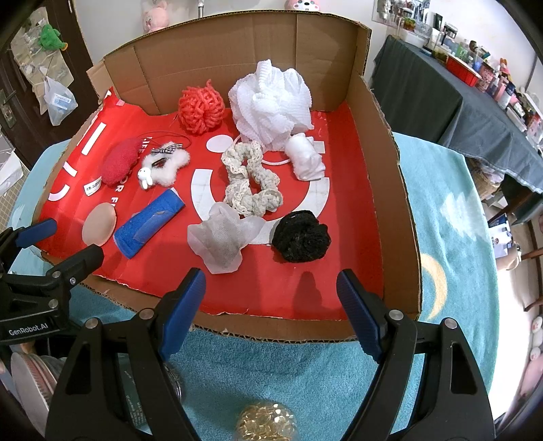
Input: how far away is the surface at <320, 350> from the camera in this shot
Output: Close to 13.2 cm.
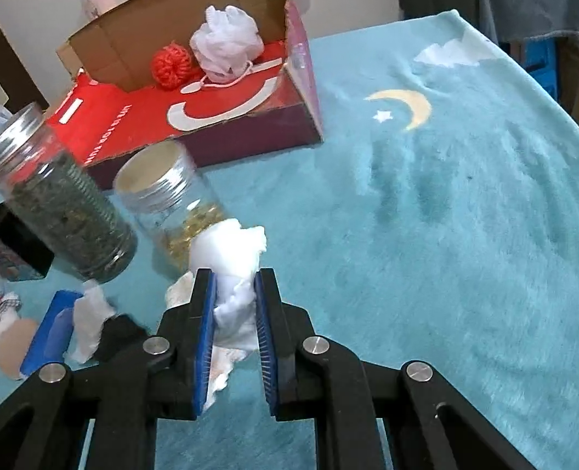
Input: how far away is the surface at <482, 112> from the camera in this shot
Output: Close to 21.8 cm.
